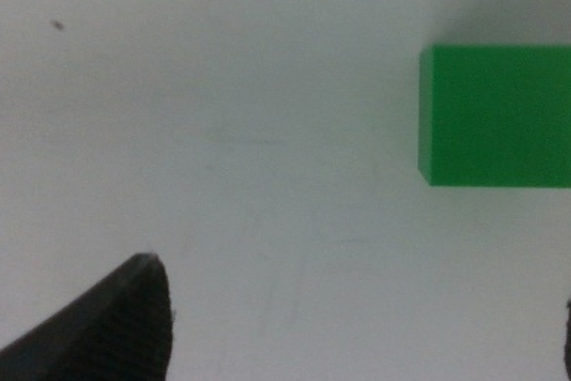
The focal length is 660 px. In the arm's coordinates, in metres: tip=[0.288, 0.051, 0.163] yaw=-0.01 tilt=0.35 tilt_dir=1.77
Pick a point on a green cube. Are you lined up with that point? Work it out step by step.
Green cube: pixel (498, 114)
Spot straight below the gripper: (380, 195)
Offset right in the picture ≈ 0.040 m
Offset up in the picture ≈ 0.034 m
Picture right, in the arm's axes = (cos(yaw), sin(yaw)) = (cos(-0.01), sin(-0.01)) = (1.000, -0.010)
Picture up, in the arm's axes = (-sin(yaw), cos(yaw)) = (0.010, 1.000)
Move = offset right × picture right + offset up × picture up = 0.040 × (1.000, -0.010) + 0.034 × (0.010, 1.000) = (0.040, 0.034) m
New position = tip + move = (0.288, 0.051) + (0.040, 0.034) = (0.328, 0.085) m
Distance to move = √(0.040² + 0.034²) = 0.052 m
Lined up (within 0.02 m)? 0.052 ≥ 0.02, so no
